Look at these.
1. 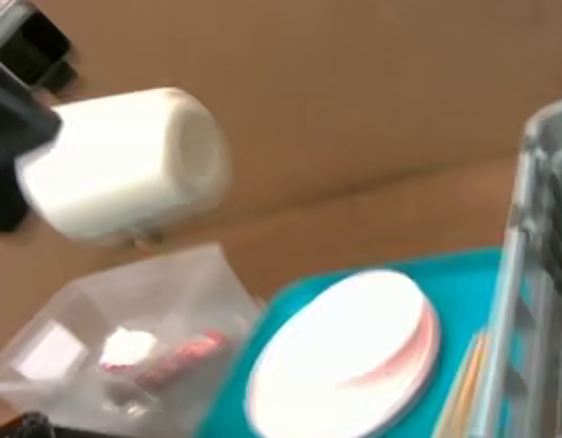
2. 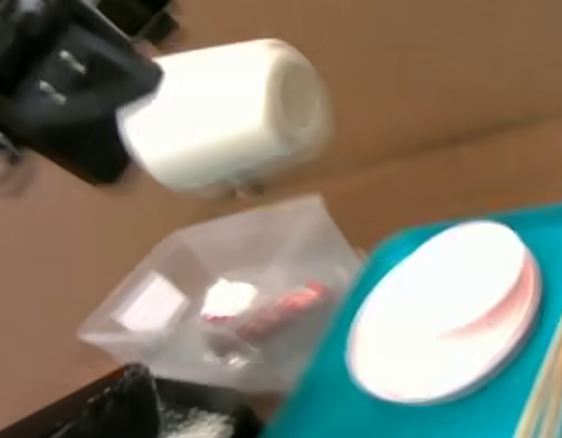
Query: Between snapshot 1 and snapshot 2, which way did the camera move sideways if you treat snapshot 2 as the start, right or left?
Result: Right.
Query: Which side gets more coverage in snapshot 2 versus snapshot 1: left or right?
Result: Left.
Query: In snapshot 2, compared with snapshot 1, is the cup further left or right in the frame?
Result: Right.
